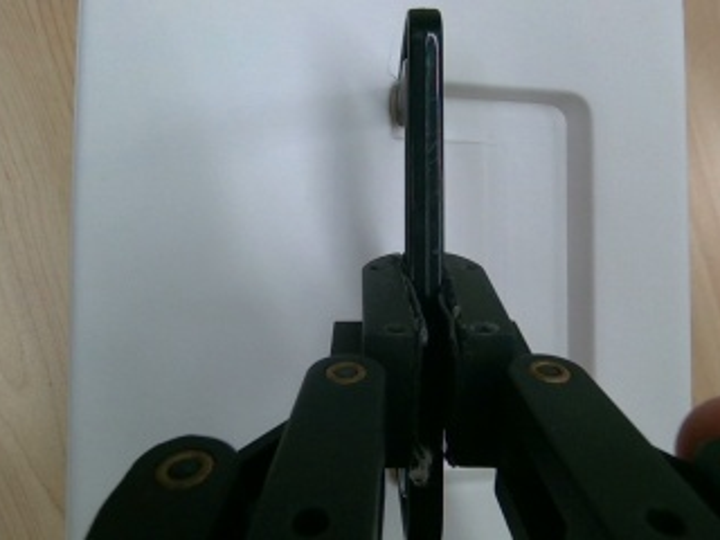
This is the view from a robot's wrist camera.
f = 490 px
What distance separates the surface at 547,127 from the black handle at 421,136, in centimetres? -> 12.8 centimetres.
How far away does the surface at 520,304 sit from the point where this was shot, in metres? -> 0.197 metres.
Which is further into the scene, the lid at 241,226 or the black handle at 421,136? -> The lid.
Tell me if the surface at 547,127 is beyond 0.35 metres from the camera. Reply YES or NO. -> NO.
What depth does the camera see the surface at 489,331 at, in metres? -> 0.078 metres.
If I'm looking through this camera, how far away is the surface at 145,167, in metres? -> 0.165 metres.
